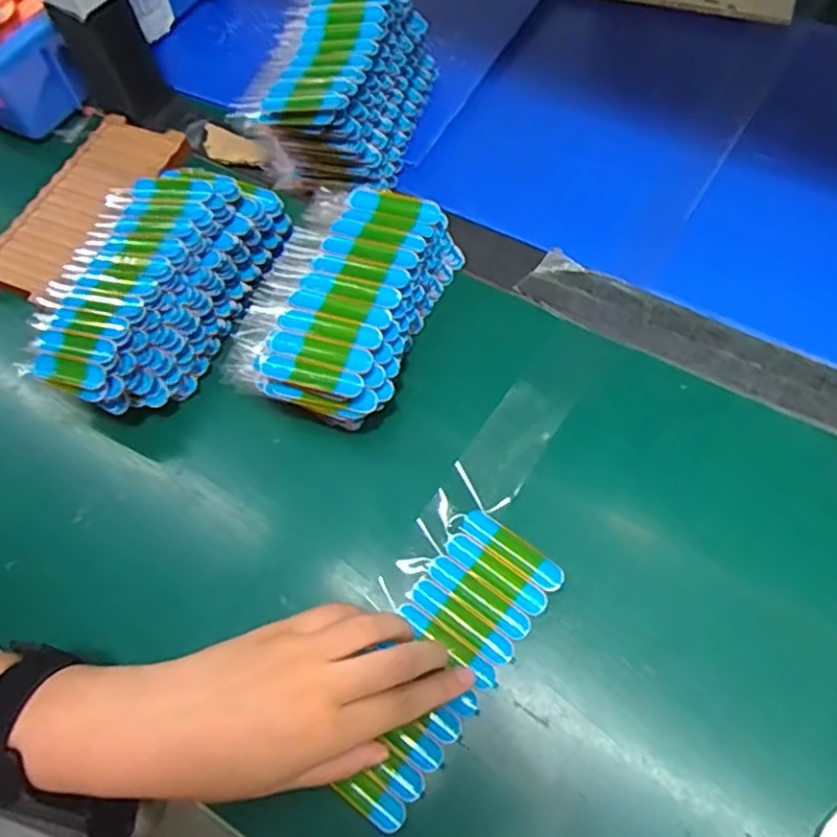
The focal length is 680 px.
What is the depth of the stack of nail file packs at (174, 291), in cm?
43.5
